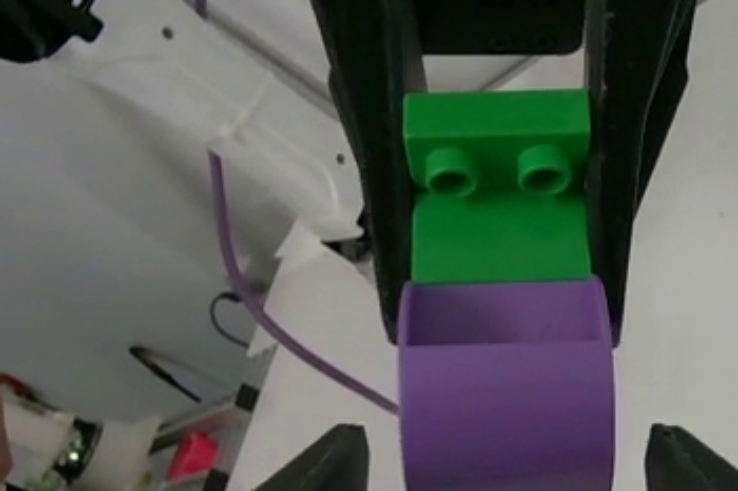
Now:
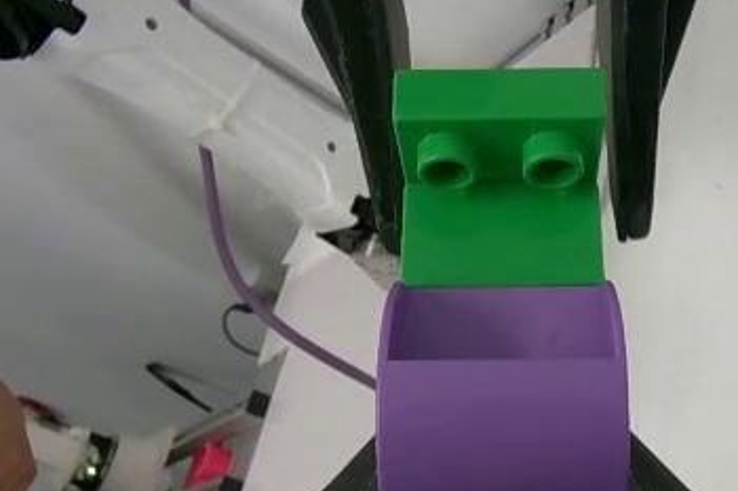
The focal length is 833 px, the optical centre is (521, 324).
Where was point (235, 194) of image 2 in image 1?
[237, 194]
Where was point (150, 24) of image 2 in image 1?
[167, 33]
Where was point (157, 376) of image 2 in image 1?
[139, 359]
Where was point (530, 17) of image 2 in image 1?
hidden
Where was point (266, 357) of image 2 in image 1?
[256, 350]
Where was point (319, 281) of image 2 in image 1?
[311, 278]
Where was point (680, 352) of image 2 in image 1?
[671, 377]
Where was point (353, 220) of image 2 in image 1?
[358, 231]
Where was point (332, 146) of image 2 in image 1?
[340, 158]
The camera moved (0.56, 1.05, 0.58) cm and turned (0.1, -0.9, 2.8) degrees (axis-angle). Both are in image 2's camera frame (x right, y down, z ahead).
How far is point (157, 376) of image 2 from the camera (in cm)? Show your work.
Match in image 1: (139, 359)
Lens distortion: small
Corrected for the turn = (139, 359) rotated by (-0.1, 0.9, -2.8) degrees = (157, 378)
Shift in y = 378 - 376 = 2 px, too small to triangulate
Depth: about 185.4 cm
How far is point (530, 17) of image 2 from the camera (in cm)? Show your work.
Match in image 1: hidden, so can't triangulate
Depth: about 85.4 cm
